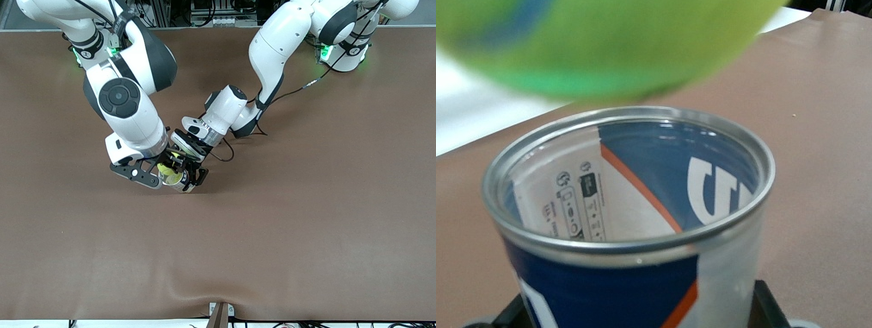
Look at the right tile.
(1) Tell me how far into the scene the tennis ball at (600, 22) sits, measured from the camera. (Unit: centimeters) Round it.
Solution: around 13 cm
(2) Tell which is farther away: the can at (634, 256) or the surface at (514, 283).
Solution: the surface at (514, 283)
(3) What's the straight distance from the can at (634, 256) over to the tennis ball at (600, 22), in centimeters? Round it.
Solution: around 9 cm
(4) Need the closer of the surface at (488, 89) and the surface at (489, 17) to the camera.
Solution: the surface at (489, 17)
(5) What depth would a depth sensor at the camera report for the surface at (458, 198), in centimeters? Round it.
Solution: around 39 cm
(6) Please estimate how far the surface at (502, 196) lies from the surface at (489, 17). (Unit: centimeters) Round it.
Solution: around 7 cm
